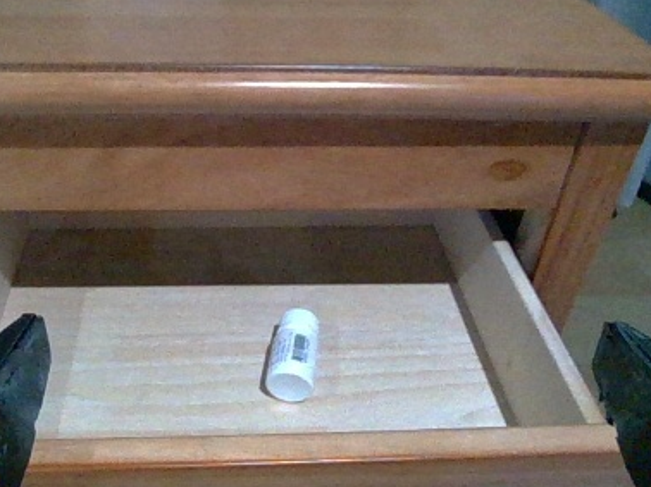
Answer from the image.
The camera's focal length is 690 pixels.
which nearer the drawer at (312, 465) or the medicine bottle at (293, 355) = the drawer
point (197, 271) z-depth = 52.2 cm
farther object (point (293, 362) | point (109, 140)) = point (293, 362)
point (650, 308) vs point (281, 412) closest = point (281, 412)
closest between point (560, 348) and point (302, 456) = point (302, 456)
